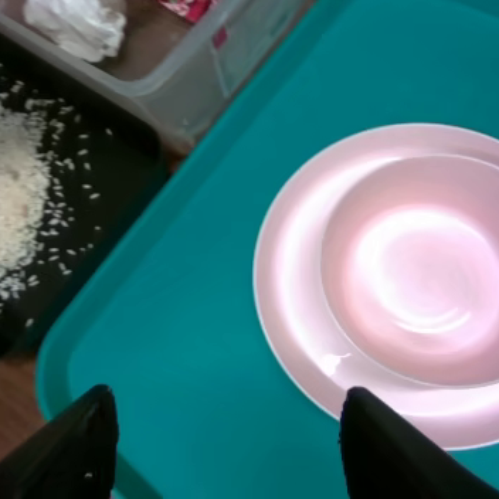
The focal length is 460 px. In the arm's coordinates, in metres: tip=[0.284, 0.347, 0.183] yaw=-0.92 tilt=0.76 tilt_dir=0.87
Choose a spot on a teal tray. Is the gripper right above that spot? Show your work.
Teal tray: pixel (488, 60)
Where the gripper would land: (292, 398)
Offset right in the image ≈ 0.141 m
Offset up in the image ≈ 0.221 m
Image right, in the arm's axes = (cos(yaw), sin(yaw)) = (cos(-0.92), sin(-0.92)) = (0.606, -0.796)
Image up, in the arm's axes = (-sin(yaw), cos(yaw)) = (0.796, 0.606)
Move = offset right × image right + offset up × image up = 0.141 × (0.606, -0.796) + 0.221 × (0.796, 0.606) = (0.261, 0.022) m
Target = tip + move = (0.284, 0.347) + (0.261, 0.022) = (0.545, 0.369) m
Distance to move = √(0.261² + 0.022²) = 0.262 m
Lined up (within 0.02 m)? 0.262 ≥ 0.02, so no
